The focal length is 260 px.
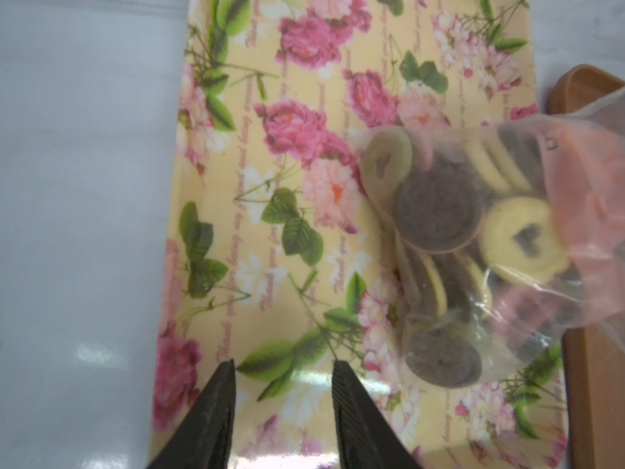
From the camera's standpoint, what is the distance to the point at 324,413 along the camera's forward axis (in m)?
0.120

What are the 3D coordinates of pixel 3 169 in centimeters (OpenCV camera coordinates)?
(-11.0, -2.1, 8.2)

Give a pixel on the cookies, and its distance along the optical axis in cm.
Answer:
(438, 215), 10.4 cm

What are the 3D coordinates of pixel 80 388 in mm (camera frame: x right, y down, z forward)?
(-83, 51, 86)

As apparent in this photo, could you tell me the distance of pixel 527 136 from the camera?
4.16 inches

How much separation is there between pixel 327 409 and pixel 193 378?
61mm

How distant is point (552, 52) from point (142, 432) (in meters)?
0.348

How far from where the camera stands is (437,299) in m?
0.106

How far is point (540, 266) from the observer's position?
9.9 centimetres

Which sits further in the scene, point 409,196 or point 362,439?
point 409,196

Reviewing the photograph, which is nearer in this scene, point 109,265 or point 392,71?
point 109,265

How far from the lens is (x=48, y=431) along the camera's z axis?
8.2cm

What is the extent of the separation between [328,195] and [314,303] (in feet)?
0.158

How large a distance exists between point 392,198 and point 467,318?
5.0cm

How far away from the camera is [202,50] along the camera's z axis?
0.109 m

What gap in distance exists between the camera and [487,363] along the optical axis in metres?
0.110

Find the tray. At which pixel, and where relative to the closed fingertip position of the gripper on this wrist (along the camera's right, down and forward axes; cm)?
(279, 60), offset (-0.6, -12.8, 3.0)

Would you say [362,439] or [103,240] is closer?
[362,439]

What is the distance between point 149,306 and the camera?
0.316ft
